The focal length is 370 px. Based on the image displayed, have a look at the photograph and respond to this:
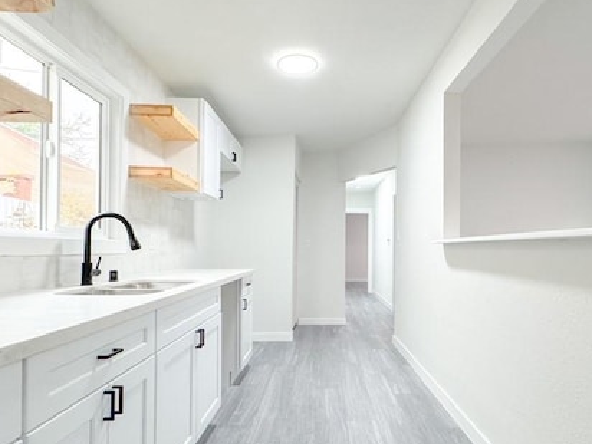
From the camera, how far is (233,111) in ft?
12.3

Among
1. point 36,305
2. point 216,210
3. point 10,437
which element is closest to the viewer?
point 10,437

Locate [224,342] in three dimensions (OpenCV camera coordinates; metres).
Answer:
(-0.52, 0.93, 2.83)

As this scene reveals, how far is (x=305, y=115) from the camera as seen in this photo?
3819mm

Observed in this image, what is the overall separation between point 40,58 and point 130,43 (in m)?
0.76

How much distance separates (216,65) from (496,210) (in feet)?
13.6

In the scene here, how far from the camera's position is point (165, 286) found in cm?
214

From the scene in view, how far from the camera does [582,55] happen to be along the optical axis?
2.44 metres

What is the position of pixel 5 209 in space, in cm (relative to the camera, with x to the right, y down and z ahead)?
(-122, -4, 173)

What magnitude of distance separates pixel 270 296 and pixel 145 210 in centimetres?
194

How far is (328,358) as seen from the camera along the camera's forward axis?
3.49 meters

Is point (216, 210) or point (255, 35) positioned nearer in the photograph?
point (255, 35)

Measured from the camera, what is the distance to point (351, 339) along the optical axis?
419cm

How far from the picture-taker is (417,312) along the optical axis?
10.2 feet

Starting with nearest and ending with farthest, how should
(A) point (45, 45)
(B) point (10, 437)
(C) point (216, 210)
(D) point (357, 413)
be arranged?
(B) point (10, 437) < (A) point (45, 45) < (D) point (357, 413) < (C) point (216, 210)

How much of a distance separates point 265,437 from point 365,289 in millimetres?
7451

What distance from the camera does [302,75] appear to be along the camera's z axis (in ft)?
9.48

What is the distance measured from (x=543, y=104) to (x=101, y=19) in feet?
12.0

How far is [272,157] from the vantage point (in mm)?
4384

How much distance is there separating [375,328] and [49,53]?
428cm

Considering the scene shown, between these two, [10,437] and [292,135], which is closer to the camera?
[10,437]

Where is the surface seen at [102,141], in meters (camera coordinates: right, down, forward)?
(-1.14, -0.47, 2.40)

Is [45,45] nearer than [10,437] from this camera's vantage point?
No
